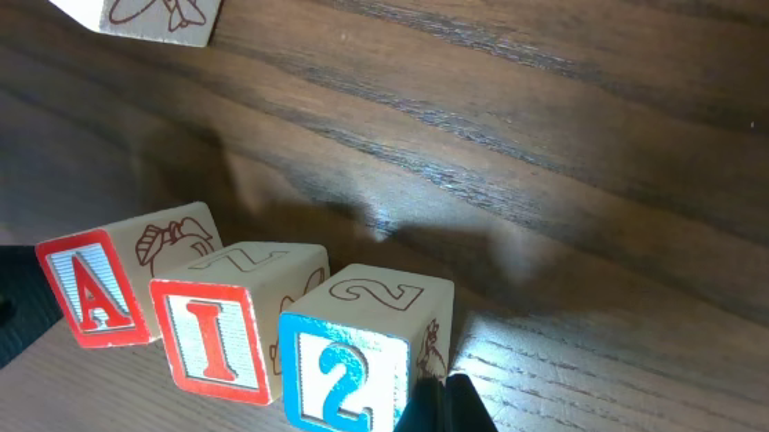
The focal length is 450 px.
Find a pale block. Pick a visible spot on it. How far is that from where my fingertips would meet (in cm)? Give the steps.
Where the fingertips would meet: at (436, 411), depth ≈ 9.5 cm
Pale block: at (170, 21), depth ≈ 9.9 cm
Forward = object depth - fingertip depth = 9.9 - 9.5 = 0.4 cm
Right of the fingertips ≈ -5.9 cm
Down from the fingertips ≈ -8.5 cm
Distance = √(forward² + right² + down²) = √(0.4² + (-5.9)² + (-8.5)²) = 10.4 cm
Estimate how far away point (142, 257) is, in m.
0.11
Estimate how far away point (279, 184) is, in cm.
11.8
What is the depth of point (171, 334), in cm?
10.2
